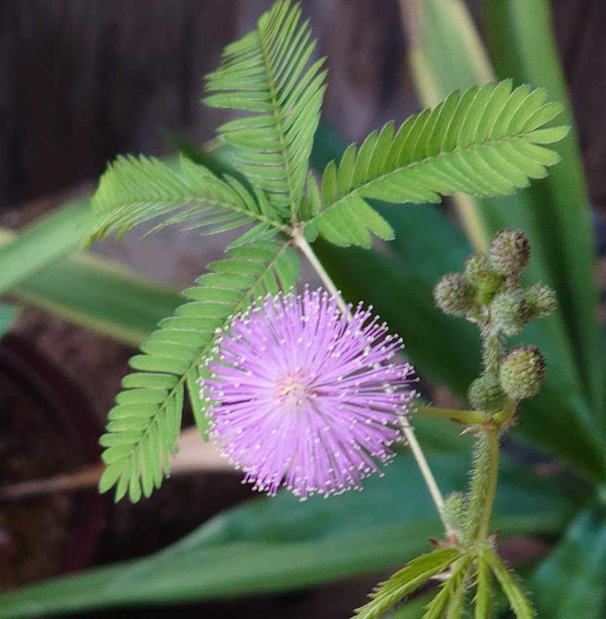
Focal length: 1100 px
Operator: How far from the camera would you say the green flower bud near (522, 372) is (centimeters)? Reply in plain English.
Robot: Looking through the camera, the green flower bud near (522, 372) is about 10.0 cm away.
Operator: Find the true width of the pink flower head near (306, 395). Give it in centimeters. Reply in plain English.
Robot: The pink flower head near (306, 395) measures 2.0 cm across.
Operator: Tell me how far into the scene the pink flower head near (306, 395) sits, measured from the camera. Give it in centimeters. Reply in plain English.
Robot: The pink flower head near (306, 395) lies at roughly 10.5 cm from the camera.
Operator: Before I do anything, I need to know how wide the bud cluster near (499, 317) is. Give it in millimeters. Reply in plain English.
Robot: The real-world width of the bud cluster near (499, 317) is close to 11 mm.
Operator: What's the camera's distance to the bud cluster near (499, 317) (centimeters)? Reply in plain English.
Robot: The bud cluster near (499, 317) is at a depth of 10.5 cm.
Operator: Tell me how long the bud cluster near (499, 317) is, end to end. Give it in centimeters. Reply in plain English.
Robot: The actual length of the bud cluster near (499, 317) is close to 1.6 cm.
